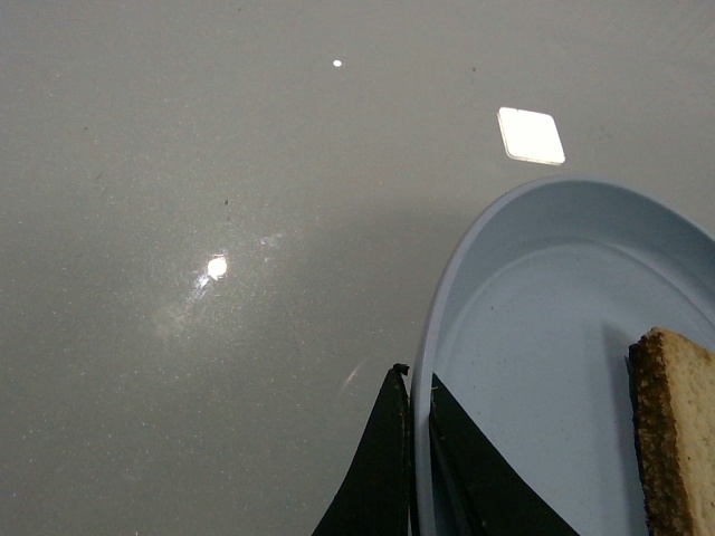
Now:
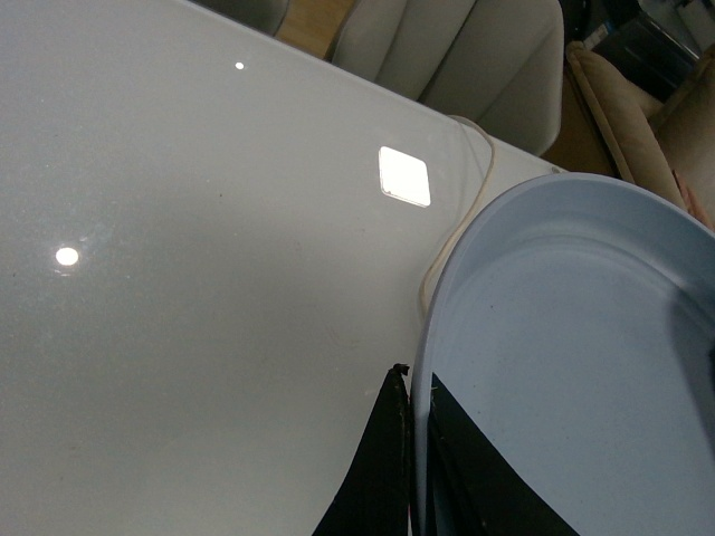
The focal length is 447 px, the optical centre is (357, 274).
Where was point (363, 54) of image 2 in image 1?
out of view
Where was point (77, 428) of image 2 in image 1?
hidden
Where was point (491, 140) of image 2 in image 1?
out of view
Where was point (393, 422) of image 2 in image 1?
on the gripper
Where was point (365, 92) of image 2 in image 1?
out of view
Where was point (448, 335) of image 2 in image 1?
moved
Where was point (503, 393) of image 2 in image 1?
moved
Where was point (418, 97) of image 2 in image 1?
out of view
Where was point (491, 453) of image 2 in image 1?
on the gripper
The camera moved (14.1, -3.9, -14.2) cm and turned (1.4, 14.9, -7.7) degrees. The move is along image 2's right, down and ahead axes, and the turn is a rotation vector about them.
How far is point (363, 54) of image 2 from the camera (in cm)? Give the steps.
Match in image 1: out of view, so can't triangulate
Depth ≈ 68.1 cm
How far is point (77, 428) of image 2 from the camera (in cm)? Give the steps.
Match in image 1: hidden, so can't triangulate
Depth ≈ 28.8 cm
